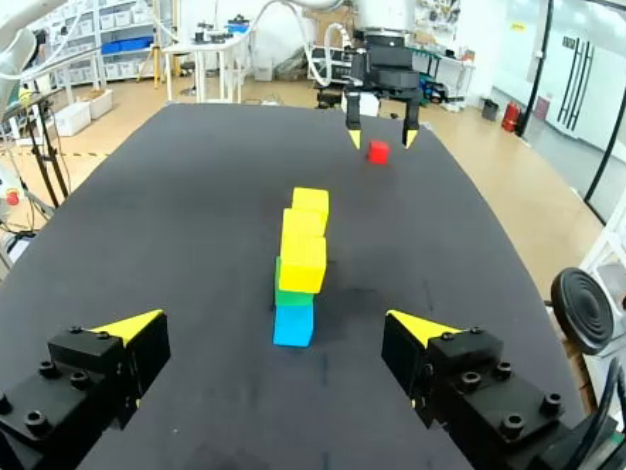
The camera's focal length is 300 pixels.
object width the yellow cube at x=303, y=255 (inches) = 1.2
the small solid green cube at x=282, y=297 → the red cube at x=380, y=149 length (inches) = 14.0
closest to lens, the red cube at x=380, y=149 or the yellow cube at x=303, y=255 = yellow cube
